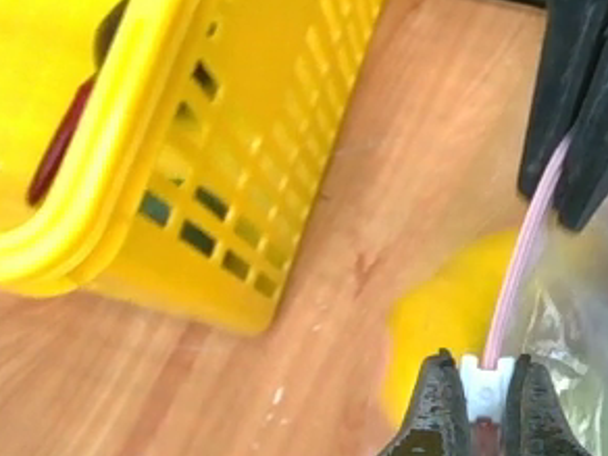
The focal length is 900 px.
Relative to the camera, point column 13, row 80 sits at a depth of 545 millimeters.
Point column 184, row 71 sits 256 millimeters from the camera.
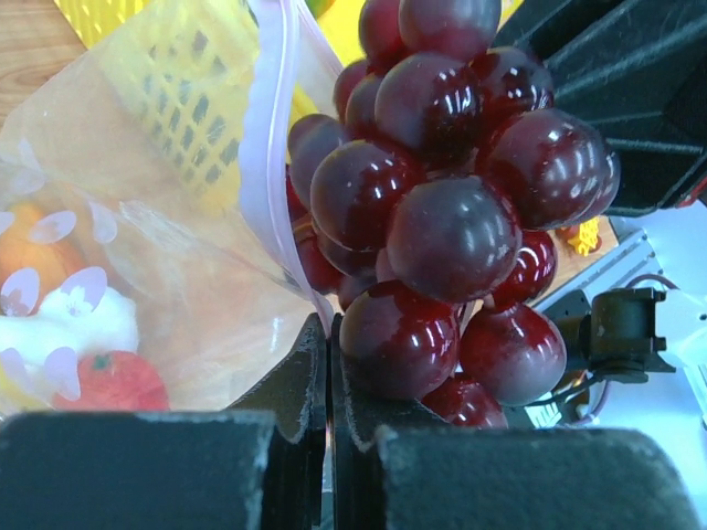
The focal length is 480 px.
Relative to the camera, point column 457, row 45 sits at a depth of 104 millimeters.
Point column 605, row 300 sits 495 millimeters from the camera.
